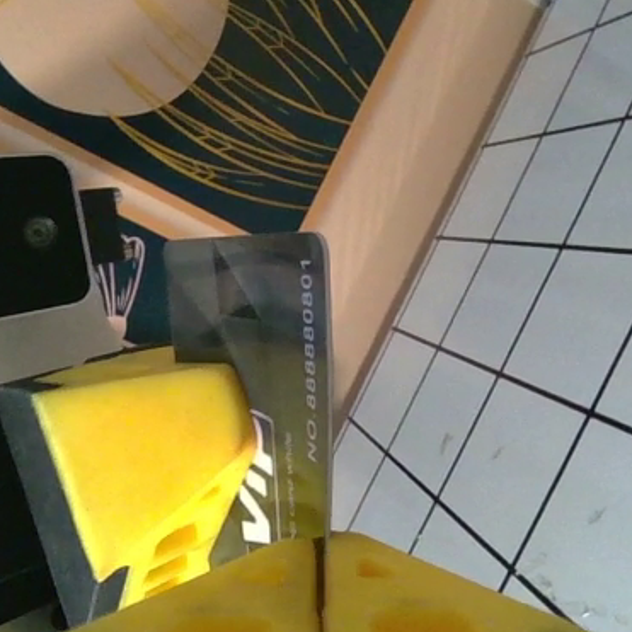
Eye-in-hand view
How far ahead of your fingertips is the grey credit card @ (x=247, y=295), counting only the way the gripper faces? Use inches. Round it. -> 1
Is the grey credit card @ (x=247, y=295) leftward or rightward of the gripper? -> left
